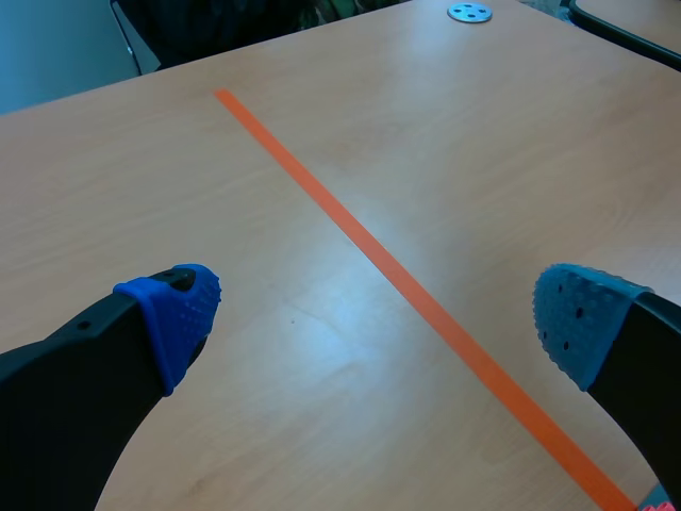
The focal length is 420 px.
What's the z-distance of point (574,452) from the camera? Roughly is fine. 28 cm.
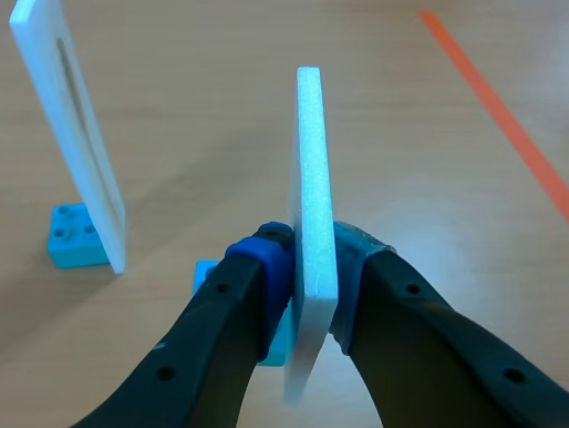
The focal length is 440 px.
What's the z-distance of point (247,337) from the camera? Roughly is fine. 10 cm.
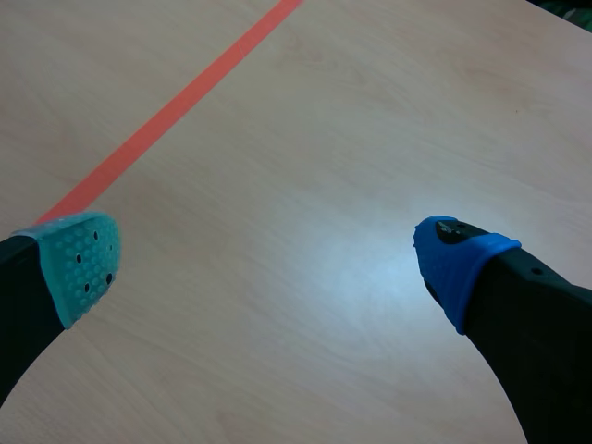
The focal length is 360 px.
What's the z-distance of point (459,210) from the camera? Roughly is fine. 34 cm.
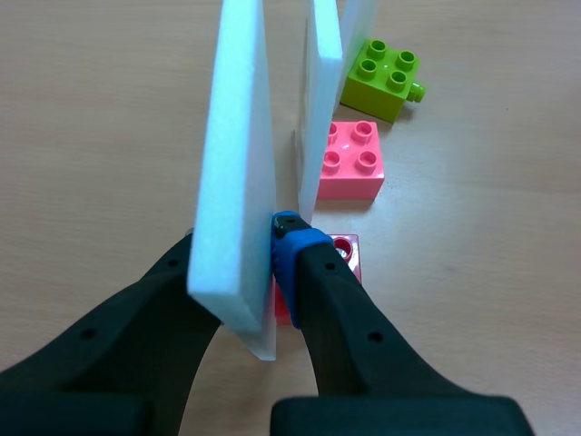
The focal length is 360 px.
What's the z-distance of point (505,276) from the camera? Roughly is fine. 17 cm.
